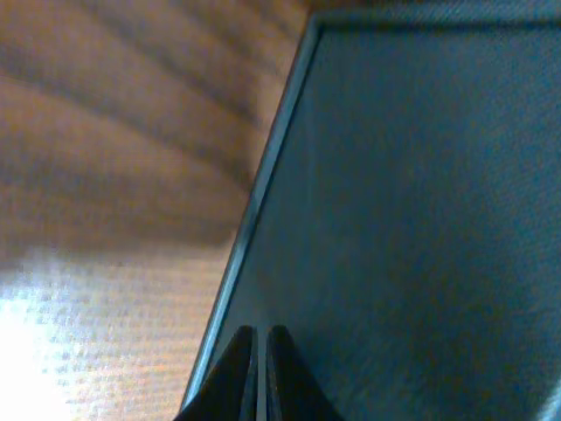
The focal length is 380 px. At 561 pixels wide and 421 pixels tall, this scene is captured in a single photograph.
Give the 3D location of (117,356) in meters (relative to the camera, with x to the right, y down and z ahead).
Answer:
(-0.045, 0.040, 0.102)

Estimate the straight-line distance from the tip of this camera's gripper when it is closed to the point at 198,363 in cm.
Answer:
3.7

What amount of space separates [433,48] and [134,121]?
0.079 meters

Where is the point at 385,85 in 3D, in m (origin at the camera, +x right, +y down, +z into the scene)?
(0.029, -0.035, 0.107)

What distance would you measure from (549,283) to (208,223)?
0.265 ft

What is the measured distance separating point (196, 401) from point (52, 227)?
5.0 centimetres

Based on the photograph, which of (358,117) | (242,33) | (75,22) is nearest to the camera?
(75,22)

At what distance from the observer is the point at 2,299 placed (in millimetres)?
79

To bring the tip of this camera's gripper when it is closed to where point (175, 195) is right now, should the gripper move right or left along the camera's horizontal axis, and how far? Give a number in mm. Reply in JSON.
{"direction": "left", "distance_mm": 20}

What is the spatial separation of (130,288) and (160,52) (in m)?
0.058

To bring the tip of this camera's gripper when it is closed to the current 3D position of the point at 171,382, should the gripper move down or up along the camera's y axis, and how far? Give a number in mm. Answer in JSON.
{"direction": "down", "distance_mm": 21}

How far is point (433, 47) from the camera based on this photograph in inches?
4.02

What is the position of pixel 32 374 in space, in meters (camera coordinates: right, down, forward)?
(-0.061, 0.040, 0.089)

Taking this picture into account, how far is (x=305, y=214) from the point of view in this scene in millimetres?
117

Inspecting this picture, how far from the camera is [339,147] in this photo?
113 mm

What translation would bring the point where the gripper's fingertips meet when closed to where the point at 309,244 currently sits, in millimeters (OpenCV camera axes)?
(15, -23, 21)

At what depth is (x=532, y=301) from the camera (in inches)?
3.31

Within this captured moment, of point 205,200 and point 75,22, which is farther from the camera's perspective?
point 205,200

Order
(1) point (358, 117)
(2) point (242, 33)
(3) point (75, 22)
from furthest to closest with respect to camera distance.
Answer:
(1) point (358, 117), (2) point (242, 33), (3) point (75, 22)

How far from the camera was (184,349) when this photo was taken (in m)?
0.116

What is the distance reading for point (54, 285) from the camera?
0.277ft

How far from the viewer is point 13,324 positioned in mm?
82

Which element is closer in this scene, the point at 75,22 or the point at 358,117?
the point at 75,22

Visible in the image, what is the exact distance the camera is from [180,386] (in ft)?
0.397

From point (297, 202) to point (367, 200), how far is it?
0.071ft

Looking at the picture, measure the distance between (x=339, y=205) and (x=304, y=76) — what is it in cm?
3.9
